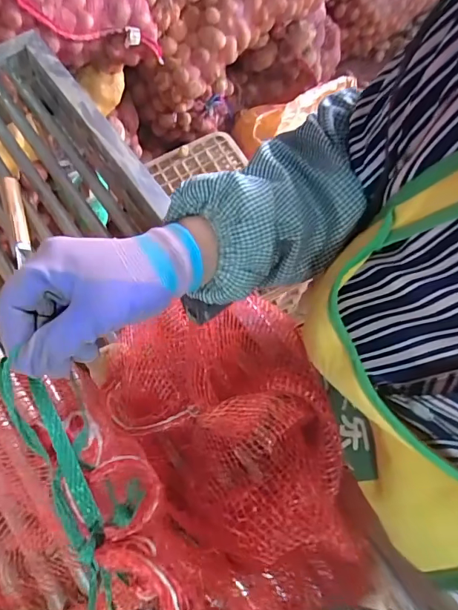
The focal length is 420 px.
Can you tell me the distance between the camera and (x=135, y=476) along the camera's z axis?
0.775 feet

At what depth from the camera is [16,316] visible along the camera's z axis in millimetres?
243

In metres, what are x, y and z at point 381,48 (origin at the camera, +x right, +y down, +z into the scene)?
(0.607, -1.051, 1.834)

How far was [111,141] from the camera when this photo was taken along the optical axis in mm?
512

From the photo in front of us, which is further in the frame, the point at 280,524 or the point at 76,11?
the point at 76,11

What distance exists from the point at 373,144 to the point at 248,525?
261 millimetres

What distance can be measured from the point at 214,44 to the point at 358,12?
717 millimetres

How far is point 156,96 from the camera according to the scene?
1.37 meters

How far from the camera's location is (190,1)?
1157 mm

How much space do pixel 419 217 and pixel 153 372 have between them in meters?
0.24

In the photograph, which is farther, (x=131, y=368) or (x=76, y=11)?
(x=76, y=11)

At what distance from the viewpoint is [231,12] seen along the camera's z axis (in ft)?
3.95

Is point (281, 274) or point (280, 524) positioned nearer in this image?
point (280, 524)

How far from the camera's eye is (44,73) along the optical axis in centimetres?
55.9

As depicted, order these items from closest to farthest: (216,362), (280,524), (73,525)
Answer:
(73,525), (280,524), (216,362)

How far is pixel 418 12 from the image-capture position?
181.0 cm

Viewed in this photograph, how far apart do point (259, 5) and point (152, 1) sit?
0.32 metres

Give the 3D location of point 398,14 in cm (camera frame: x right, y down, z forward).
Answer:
(63.6, -112.0, 173.5)

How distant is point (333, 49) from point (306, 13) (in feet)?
0.92

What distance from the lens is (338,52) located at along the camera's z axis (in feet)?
5.32

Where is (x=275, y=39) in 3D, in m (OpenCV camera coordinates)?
(0.141, -0.865, 1.419)

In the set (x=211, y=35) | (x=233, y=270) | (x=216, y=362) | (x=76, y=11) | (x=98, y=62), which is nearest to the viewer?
(x=233, y=270)

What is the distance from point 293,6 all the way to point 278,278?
4.288ft
